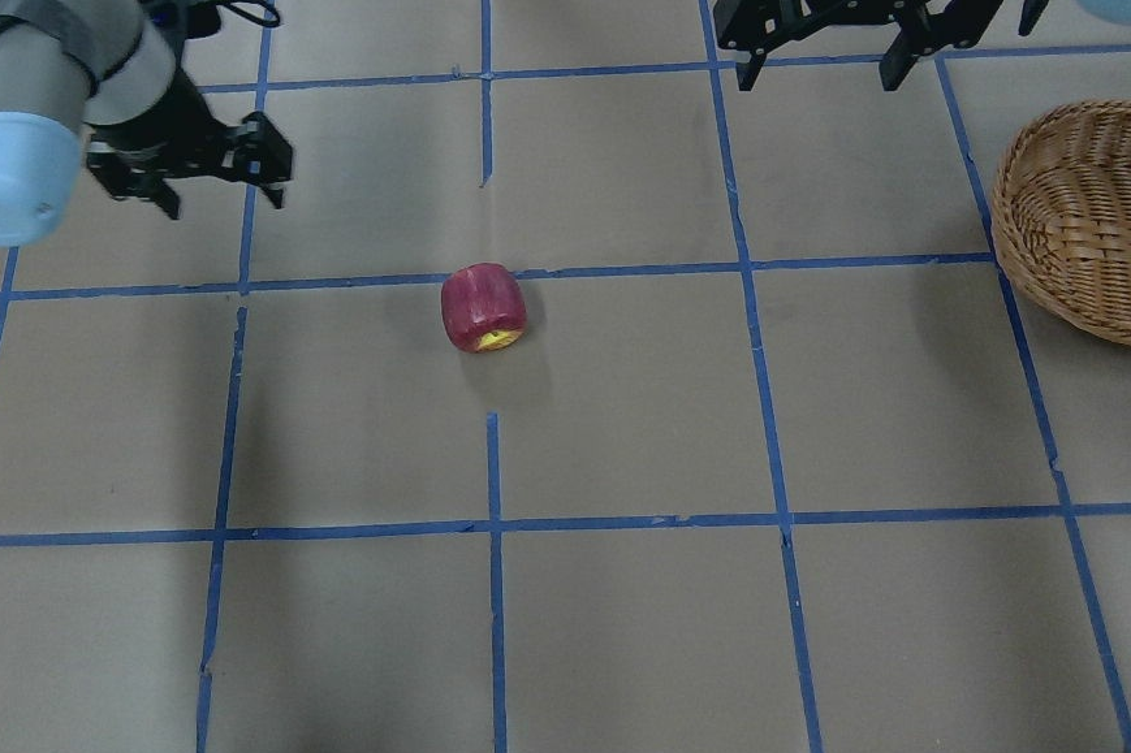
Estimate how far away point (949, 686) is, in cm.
71.7
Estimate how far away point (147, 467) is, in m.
0.828
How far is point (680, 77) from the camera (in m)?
0.968
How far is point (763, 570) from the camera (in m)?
0.761
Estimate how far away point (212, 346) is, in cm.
87.1
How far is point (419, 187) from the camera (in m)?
0.932
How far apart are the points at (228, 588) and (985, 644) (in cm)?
62.1
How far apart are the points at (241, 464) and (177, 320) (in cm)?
16.0
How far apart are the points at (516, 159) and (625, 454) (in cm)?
32.3
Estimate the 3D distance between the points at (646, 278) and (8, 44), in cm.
58.6
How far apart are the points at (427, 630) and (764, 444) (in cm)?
33.3
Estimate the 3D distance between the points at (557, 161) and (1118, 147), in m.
0.533
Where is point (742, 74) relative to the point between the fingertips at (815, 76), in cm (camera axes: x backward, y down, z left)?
1.2, 0.2, 5.0
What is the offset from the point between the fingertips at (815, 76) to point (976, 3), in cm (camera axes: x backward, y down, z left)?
8.1, -2.1, -5.8
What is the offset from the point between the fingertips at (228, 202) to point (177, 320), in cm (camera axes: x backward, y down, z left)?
-11.5, 10.3, 8.0
